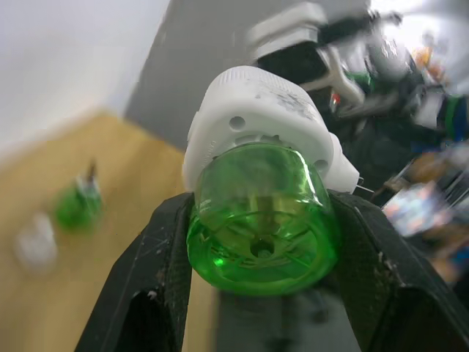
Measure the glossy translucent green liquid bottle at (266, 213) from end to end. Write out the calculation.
Real span ≈ 4.6 cm
Edges: (254, 294), (278, 145)
Span in the image = sqrt((278 - 254)^2 + (294 - 145)^2) = 151 px
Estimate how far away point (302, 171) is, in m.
0.082
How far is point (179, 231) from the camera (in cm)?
7.3
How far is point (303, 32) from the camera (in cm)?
16.0
